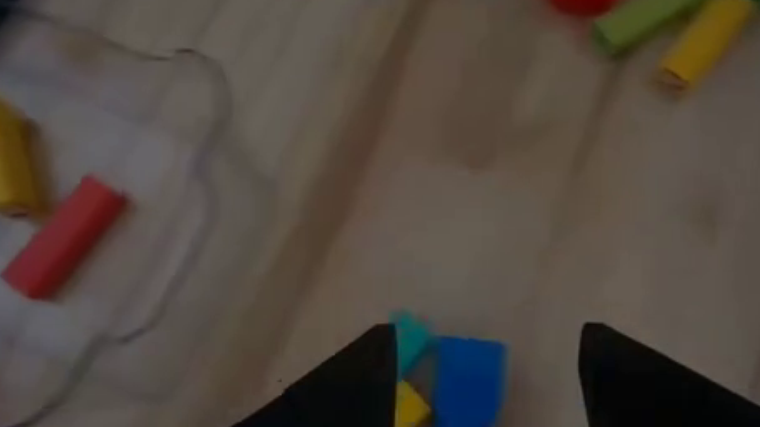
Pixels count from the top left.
In image coordinates where y increases downward, which object has the bigger y value: the green block located at 625,27 or the red block located at 39,271? Answer: the red block
Suppose you stand behind the camera facing the same way. Which shoulder, right or left, is the green block located at 625,27 closer to? Answer: right
Suppose you tipped the photo onto its side so its top edge faced right. Which of the red block located at 39,271 or the green block located at 625,27 would sit nearer the left edge? Answer: the red block
Sweeping the green block located at 625,27 away from the red block located at 39,271 means moving it which way in the image, right or left? Answer: right
If a scanner moves across this frame left to right, which of the red block located at 39,271 or the small yellow plastic brick located at 717,24 gets scanned earlier? Answer: the red block
